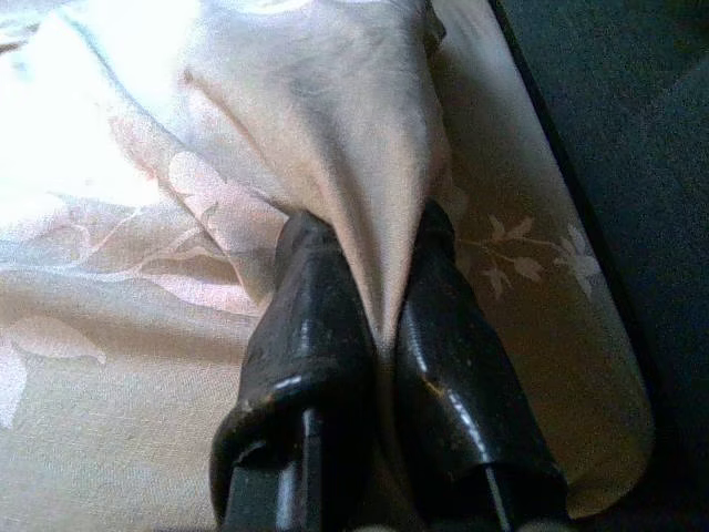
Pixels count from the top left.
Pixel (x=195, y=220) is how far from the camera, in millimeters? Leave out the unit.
103
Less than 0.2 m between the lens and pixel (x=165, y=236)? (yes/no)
Yes
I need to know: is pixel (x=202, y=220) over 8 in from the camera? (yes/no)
No
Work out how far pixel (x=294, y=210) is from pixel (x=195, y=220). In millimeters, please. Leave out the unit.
31
